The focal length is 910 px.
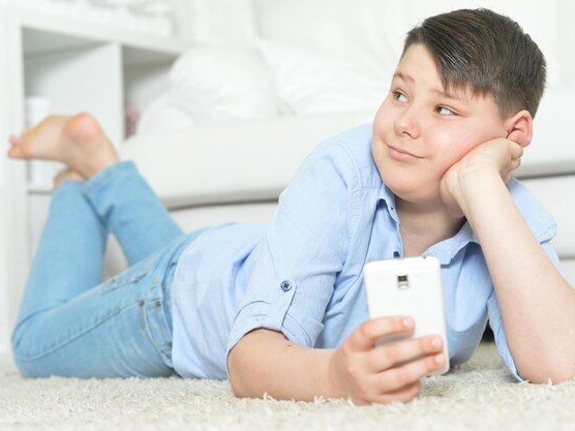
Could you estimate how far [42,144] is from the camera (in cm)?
158

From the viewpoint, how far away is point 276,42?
6.93 ft

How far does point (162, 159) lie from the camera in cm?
166

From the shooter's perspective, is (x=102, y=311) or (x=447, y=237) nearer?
(x=447, y=237)

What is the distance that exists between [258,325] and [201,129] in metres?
0.85

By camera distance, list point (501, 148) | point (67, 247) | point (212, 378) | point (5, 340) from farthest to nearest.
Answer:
1. point (5, 340)
2. point (67, 247)
3. point (212, 378)
4. point (501, 148)

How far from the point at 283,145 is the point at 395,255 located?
606 mm

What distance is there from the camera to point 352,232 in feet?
3.13

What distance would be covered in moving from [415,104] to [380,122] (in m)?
0.04

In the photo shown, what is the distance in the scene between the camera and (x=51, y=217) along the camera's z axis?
1.46 metres

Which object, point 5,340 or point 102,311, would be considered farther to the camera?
point 5,340

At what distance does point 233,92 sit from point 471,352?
3.09 ft

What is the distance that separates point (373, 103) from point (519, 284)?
982 millimetres

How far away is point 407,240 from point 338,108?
880 millimetres

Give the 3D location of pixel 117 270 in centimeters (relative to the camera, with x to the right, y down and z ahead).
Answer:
(-32, 10, 171)

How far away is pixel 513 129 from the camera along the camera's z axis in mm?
970

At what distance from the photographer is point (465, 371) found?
114 centimetres

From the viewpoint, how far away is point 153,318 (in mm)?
1161

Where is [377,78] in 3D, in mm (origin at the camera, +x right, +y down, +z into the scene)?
(206, -312, 2067)

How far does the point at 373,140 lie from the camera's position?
0.93 metres

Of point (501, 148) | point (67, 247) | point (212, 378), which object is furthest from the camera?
point (67, 247)

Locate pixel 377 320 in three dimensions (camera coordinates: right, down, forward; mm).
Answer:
(70, 82, 705)
